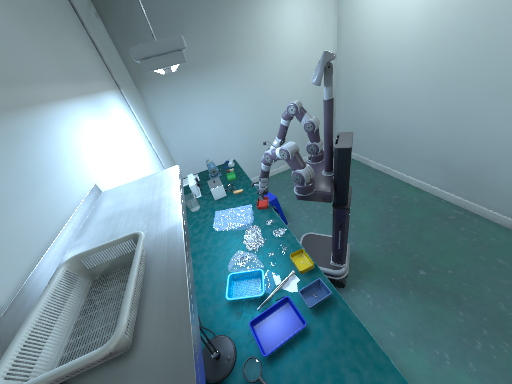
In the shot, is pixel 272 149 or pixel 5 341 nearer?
pixel 5 341

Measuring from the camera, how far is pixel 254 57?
250.2 cm

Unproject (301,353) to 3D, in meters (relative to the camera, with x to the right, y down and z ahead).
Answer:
(0.197, 0.700, 0.834)

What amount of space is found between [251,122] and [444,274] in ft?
8.93

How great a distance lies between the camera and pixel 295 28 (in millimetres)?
2509

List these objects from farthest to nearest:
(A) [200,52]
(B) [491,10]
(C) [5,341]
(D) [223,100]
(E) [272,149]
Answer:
(D) [223,100]
(A) [200,52]
(B) [491,10]
(E) [272,149]
(C) [5,341]

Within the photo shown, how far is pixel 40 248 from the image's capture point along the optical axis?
43.2 centimetres

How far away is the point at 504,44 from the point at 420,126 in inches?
32.60

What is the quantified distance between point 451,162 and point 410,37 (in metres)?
1.36

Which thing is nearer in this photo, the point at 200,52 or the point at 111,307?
the point at 111,307

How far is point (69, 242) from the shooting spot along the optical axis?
1.655 feet

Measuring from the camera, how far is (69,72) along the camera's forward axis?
34.40 inches

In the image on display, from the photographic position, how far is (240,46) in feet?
7.84

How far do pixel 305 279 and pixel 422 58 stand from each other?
245.6cm

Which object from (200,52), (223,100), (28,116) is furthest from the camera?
(223,100)

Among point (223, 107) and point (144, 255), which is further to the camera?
point (223, 107)

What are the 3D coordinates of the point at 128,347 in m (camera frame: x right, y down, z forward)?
(-0.178, 0.217, 0.268)

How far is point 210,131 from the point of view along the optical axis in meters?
2.75

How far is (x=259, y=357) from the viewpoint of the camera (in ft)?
2.80

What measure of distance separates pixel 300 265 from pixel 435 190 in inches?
87.91

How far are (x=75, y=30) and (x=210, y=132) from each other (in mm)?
1673

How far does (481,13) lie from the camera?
148.9 centimetres

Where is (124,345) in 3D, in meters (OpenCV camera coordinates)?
(-0.178, 0.208, 0.260)
